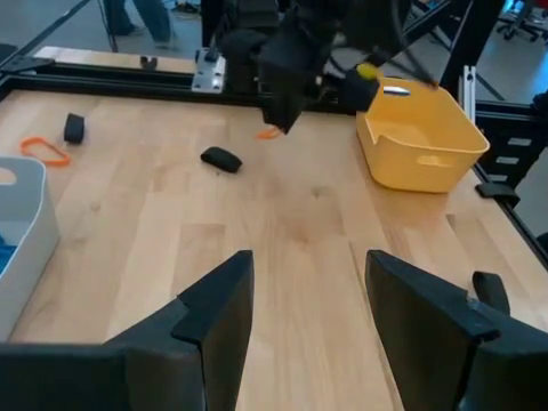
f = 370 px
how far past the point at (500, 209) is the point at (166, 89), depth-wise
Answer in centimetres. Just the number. 11.1
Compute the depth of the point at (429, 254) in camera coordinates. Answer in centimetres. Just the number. 42.2
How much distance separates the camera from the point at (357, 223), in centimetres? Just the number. 44.6
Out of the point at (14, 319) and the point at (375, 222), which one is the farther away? point at (375, 222)
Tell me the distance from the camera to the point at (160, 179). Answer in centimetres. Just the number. 46.5
